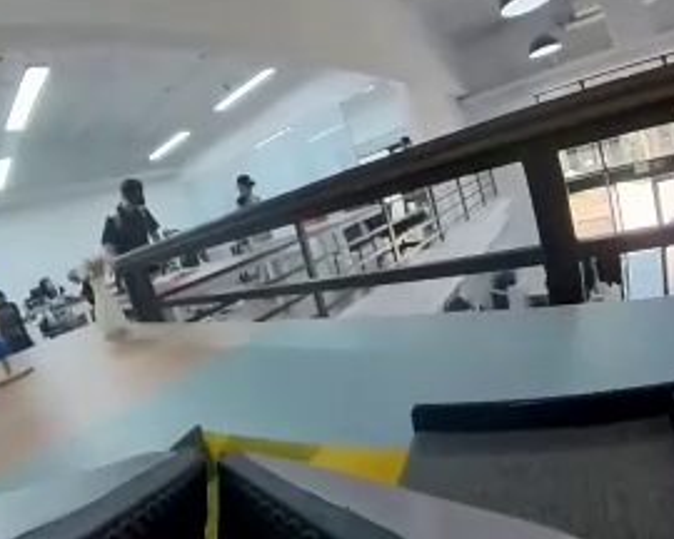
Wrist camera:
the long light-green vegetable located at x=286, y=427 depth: long light-green vegetable not visible
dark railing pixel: x=535, y=135
